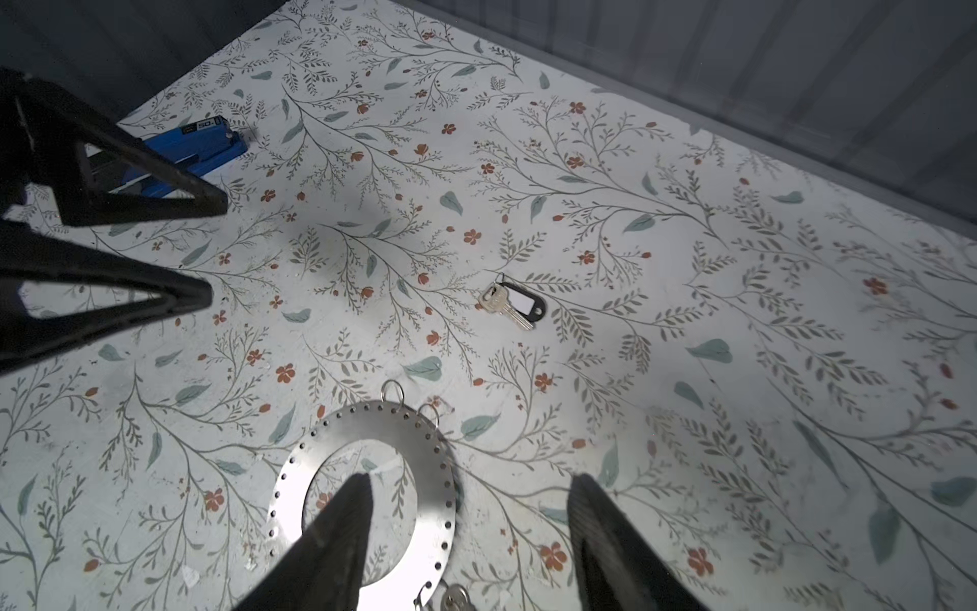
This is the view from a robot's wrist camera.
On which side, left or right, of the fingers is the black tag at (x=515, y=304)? right
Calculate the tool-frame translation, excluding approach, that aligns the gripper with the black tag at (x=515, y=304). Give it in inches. 1.6 to the right and 2.0 down
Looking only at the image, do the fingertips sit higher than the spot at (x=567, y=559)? yes
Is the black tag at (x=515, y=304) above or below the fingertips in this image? above
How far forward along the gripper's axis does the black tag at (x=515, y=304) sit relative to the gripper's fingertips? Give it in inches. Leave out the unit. 7.8
